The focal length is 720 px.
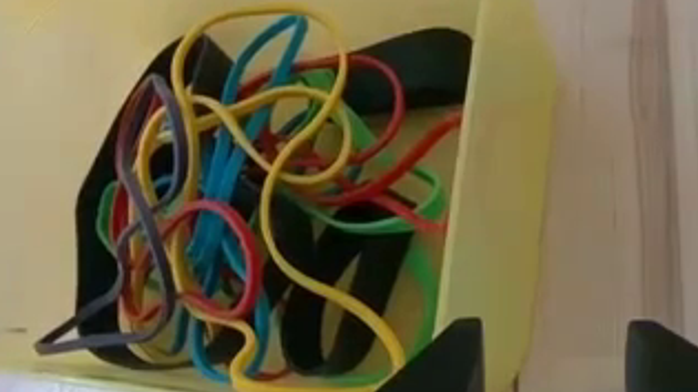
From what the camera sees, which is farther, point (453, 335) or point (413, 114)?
point (413, 114)

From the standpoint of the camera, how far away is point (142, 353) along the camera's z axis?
0.732 feet

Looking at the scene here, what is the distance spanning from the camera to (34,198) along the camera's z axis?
270 mm

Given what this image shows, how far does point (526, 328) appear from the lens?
0.182 m

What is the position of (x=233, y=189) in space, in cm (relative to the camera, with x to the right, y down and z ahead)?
(-2.9, -0.2, 19.9)

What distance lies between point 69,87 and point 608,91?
0.623ft

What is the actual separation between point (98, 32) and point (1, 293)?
94 millimetres

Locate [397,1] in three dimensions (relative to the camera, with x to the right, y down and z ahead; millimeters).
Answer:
(15, -56, 212)

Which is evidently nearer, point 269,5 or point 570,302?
point 570,302

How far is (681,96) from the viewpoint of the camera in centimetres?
18.4

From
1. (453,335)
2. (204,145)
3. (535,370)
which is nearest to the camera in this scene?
(453,335)

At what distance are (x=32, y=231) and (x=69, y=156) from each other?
0.030 metres

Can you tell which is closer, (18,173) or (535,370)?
(535,370)

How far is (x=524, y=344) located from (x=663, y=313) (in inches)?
1.44

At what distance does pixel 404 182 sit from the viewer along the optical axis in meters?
0.195

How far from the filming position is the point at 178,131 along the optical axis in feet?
0.689

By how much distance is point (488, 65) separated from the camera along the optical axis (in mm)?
152

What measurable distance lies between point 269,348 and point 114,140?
11.1cm

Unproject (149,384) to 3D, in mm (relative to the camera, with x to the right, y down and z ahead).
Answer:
(-56, 54, 219)

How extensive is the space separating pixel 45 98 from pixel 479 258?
185 mm

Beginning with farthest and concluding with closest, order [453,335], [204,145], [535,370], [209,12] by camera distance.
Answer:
[209,12] > [204,145] > [535,370] > [453,335]

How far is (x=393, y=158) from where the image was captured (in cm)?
21.2

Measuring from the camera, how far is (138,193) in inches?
8.67
